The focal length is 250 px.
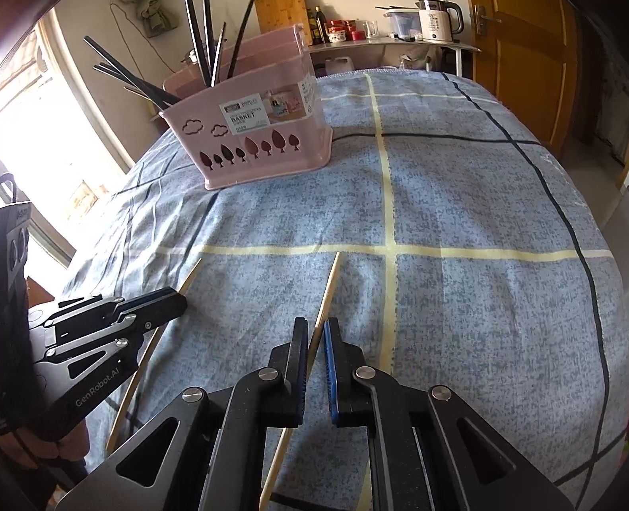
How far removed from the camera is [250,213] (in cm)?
20.6

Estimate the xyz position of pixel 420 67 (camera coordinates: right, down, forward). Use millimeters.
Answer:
(610, -1094, 1001)

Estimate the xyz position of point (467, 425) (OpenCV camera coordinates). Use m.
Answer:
(0.045, 0.049, 0.048)

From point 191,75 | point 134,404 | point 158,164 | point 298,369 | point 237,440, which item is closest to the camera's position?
point 237,440

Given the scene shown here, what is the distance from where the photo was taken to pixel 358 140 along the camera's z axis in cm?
23.5

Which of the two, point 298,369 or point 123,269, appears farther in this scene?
point 123,269

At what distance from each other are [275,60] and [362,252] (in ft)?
0.625

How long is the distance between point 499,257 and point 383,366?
103mm

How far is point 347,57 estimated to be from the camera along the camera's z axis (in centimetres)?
106.1

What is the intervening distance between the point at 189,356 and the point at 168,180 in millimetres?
276

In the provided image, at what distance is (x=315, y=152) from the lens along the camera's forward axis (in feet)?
0.716

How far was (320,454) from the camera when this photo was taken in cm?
9.2

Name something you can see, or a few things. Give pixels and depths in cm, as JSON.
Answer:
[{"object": "basket", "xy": [255, 129], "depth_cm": 19.7}]

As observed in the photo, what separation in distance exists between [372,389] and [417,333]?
60 millimetres

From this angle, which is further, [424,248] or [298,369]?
[424,248]

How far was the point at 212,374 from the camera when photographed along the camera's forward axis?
0.131 metres

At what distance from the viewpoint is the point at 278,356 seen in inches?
3.69

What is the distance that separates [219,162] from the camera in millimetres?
232
